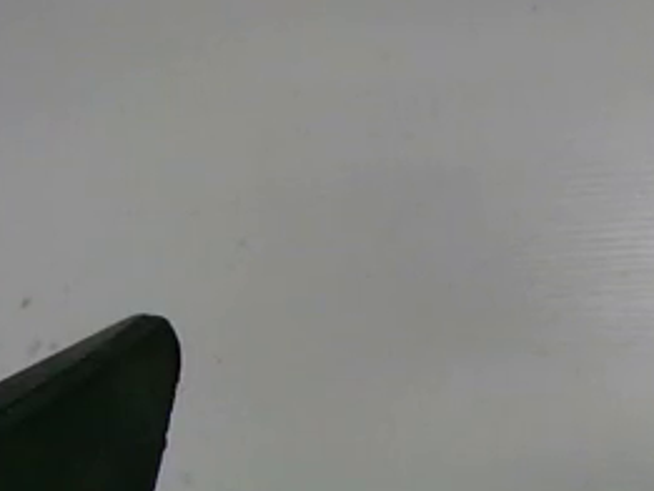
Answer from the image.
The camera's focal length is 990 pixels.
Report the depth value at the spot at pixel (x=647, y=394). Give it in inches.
about 17.7 in
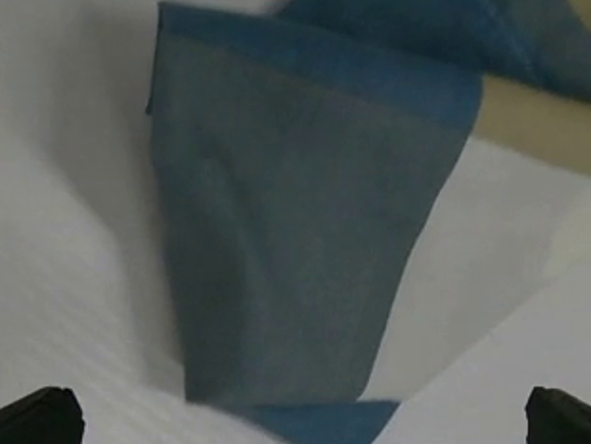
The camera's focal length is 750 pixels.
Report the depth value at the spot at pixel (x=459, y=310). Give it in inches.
about 10.3 in
